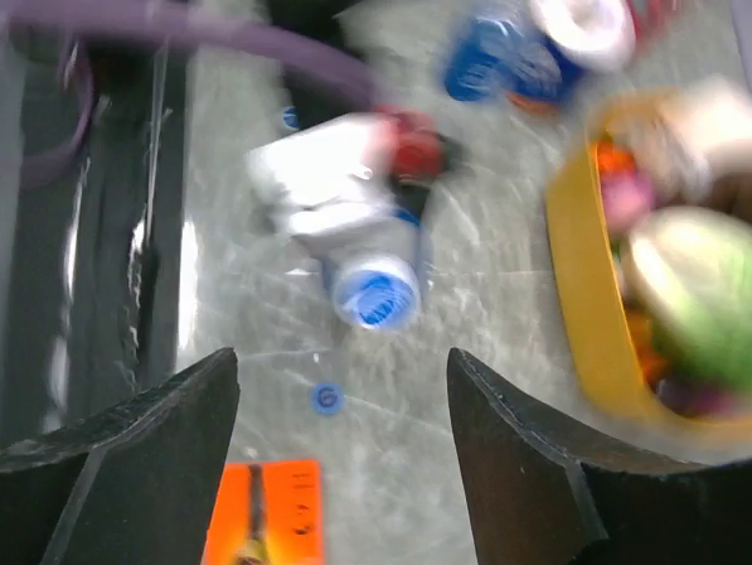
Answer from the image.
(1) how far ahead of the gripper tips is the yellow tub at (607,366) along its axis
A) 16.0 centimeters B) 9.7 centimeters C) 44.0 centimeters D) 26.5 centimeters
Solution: A)
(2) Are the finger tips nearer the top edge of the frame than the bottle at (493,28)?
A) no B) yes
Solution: A)
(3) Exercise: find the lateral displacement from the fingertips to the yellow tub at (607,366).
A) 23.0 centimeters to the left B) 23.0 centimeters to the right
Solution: B)
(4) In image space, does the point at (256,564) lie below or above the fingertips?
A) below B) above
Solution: A)
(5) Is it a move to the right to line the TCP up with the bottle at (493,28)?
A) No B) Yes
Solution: B)
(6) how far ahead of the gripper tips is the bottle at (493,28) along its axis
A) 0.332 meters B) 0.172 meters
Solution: A)
